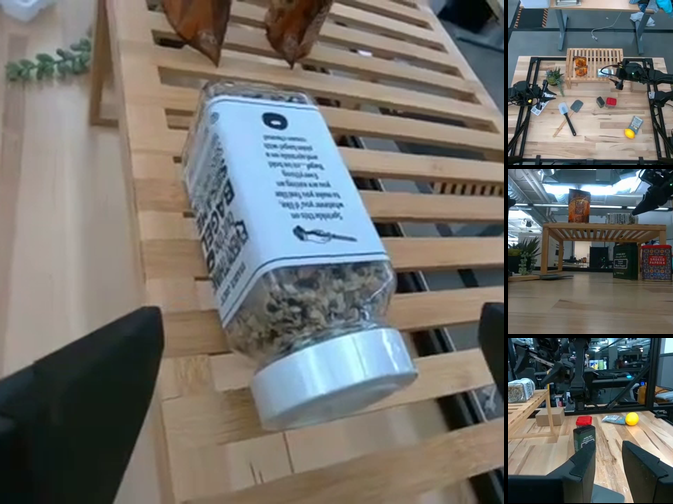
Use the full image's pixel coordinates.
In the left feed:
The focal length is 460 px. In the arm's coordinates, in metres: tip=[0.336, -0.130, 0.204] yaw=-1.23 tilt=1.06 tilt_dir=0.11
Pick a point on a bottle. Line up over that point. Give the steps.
Bottle: at (287, 277)
Where the gripper would land: (311, 340)
Error right in the image ≈ -0.008 m
Error up in the image ≈ 0.014 m
Image right, in the arm's axes = (cos(yaw), sin(yaw)) = (cos(-1.23), sin(-1.23)) = (0.334, -0.942)
Image up, in the arm's axes = (-sin(yaw), cos(yaw)) = (0.942, 0.334)
Move = error right × image right + error up × image up = -0.008 × (0.334, -0.942) + 0.014 × (0.942, 0.334) = (0.011, 0.012) m
New position = tip + move = (0.336, -0.130) + (0.011, 0.012) = (0.347, -0.118) m
Distance to move = √(0.011² + 0.012²) = 0.016 m
Lined up before the move (within 0.02 m)? 0.016 < 0.02, so yes
